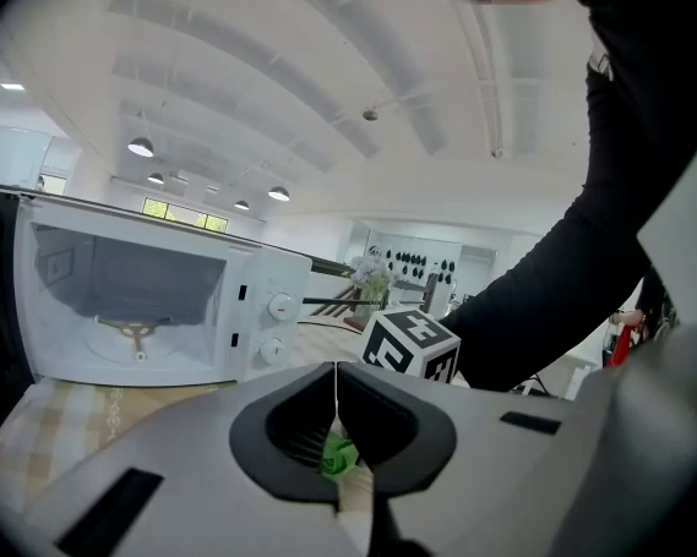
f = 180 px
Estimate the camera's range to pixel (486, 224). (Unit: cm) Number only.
246.6

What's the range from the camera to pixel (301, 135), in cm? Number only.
321.8

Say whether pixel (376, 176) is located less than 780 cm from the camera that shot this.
Yes

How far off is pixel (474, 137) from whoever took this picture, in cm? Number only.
223.9

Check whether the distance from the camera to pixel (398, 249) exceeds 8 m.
No

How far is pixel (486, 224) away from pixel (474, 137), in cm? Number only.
143.1

